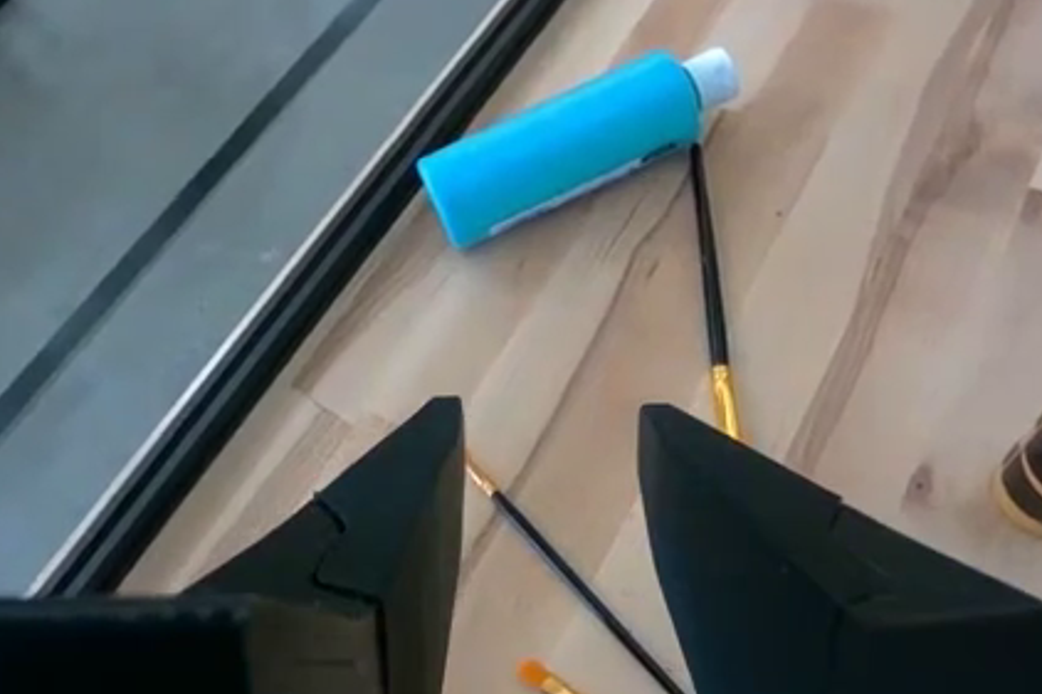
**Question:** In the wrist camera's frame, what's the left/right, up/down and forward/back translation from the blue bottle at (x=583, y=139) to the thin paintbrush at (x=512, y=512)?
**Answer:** left by 3.6cm, down by 16.4cm and back by 5.0cm

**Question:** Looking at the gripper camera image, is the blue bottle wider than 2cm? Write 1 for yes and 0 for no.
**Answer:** 1

